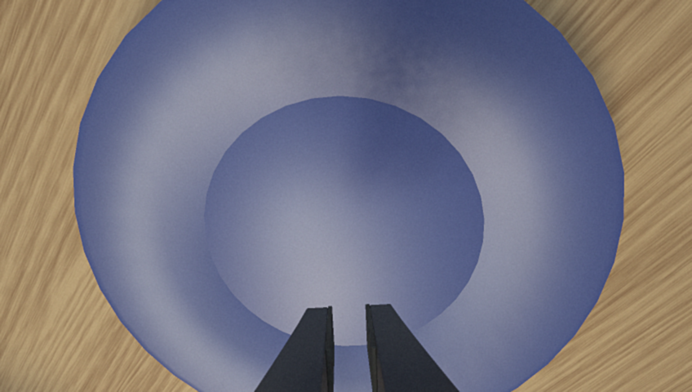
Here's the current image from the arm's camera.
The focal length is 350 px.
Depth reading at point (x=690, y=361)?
Around 0.184 m.
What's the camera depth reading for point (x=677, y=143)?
Around 0.143 m.
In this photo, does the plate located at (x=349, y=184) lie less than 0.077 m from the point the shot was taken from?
No.
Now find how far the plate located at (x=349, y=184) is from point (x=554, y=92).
Around 0.083 m.
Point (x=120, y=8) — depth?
Around 0.134 m.
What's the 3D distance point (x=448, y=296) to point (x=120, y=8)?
Around 0.183 m.
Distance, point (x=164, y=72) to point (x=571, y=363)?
Around 0.235 m.
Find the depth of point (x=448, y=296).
Around 0.171 m.
